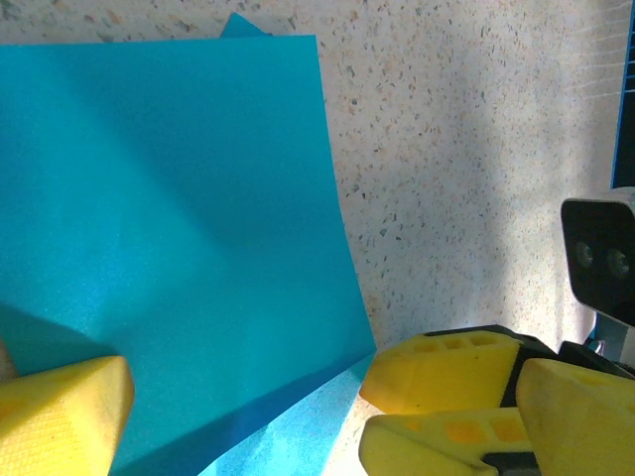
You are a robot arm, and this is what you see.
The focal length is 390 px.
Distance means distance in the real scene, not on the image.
The vector from the spot at pixel 90,142 to the spot at pixel 496,104 has a length of 22.0cm.
The z-distance from the camera to the spot at pixel 190,19 is 9.7cm.
Looking at the spot at pixel 90,142 and the spot at pixel 496,104, the camera sits closer to the spot at pixel 90,142.
Out of the spot at pixel 562,324 and the spot at pixel 236,438, closest to the camera is the spot at pixel 236,438.
